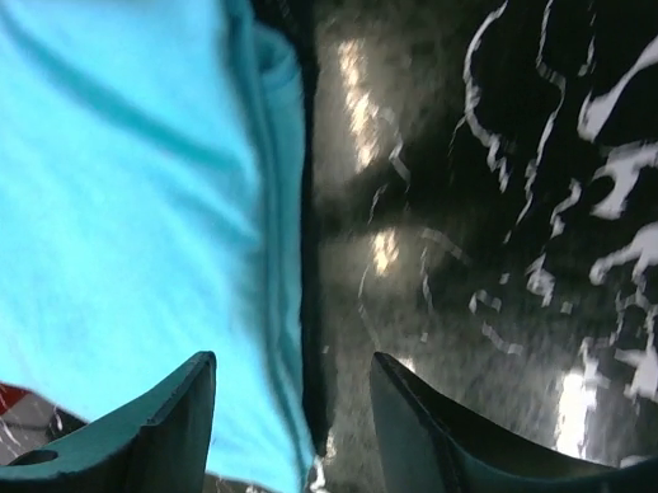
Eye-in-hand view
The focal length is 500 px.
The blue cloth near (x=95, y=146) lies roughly 8.6 centimeters from the fingertips.
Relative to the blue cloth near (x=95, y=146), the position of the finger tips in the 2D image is lower.
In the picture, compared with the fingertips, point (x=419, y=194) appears higher.
